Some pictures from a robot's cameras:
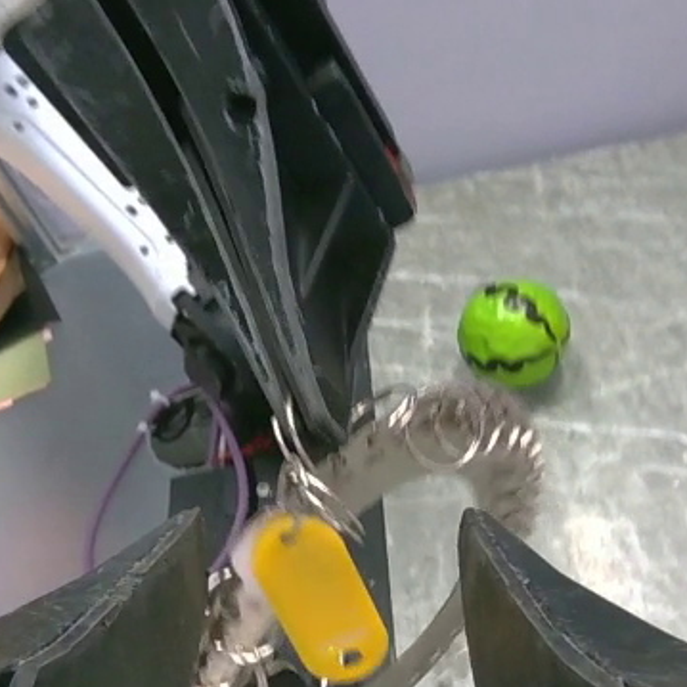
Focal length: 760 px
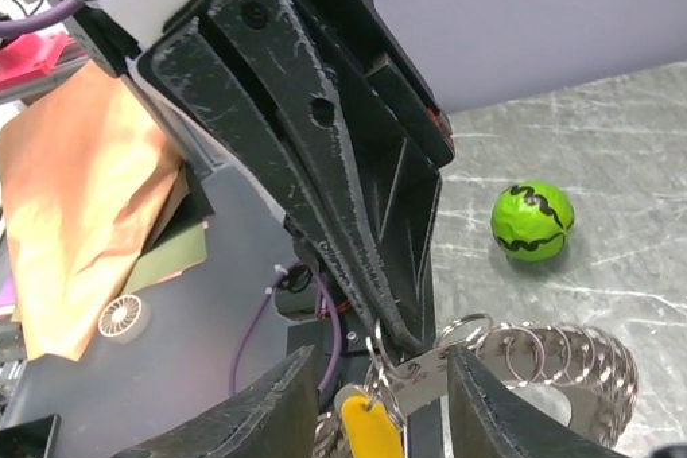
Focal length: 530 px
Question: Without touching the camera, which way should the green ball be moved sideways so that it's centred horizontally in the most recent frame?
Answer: left

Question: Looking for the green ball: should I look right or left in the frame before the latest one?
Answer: right

